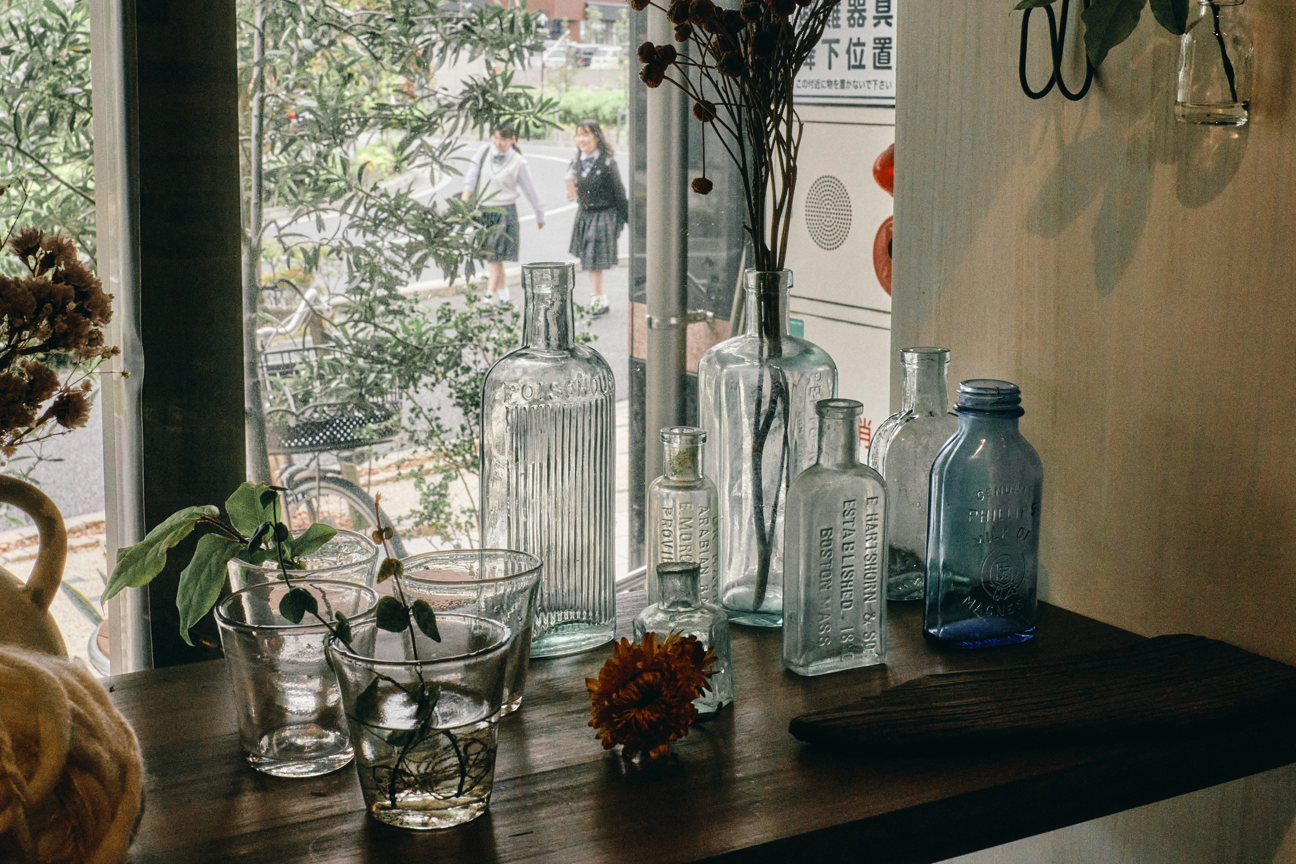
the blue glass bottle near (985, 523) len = 15 cm
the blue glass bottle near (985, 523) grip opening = 6 cm
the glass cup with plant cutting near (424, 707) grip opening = 7 cm
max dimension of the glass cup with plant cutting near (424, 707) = 14 cm
